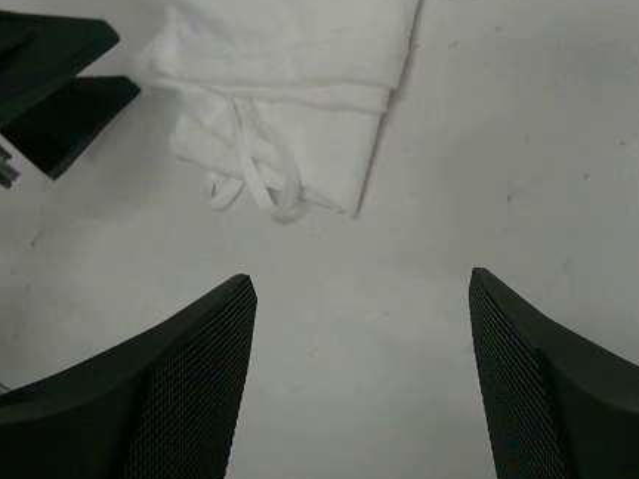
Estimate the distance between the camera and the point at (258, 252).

12.1 inches

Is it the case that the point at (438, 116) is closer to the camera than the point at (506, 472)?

no

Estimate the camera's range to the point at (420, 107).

9.7 inches

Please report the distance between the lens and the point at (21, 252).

18.7 inches

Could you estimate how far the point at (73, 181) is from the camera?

16.9 inches

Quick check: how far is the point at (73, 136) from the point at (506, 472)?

13.1 inches

